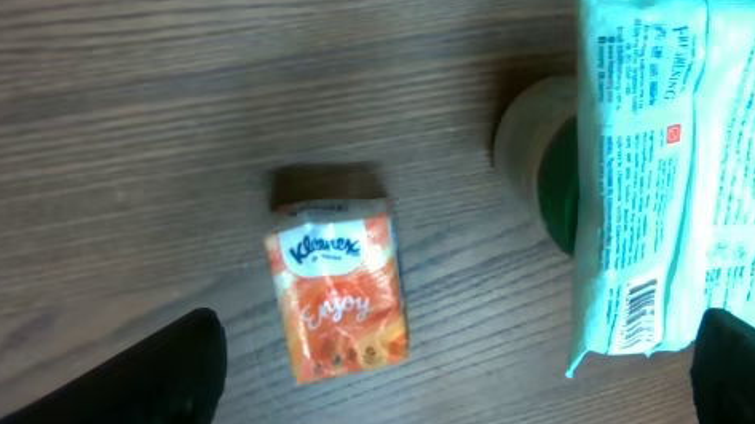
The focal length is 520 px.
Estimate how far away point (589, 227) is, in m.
0.15
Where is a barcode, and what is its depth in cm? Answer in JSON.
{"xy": [637, 316], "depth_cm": 14.8}
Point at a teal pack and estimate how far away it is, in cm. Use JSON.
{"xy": [706, 163], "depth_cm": 13.8}
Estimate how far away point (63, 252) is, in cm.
21.6
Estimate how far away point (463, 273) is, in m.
0.26
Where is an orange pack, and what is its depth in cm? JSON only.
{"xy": [339, 295], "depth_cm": 22.0}
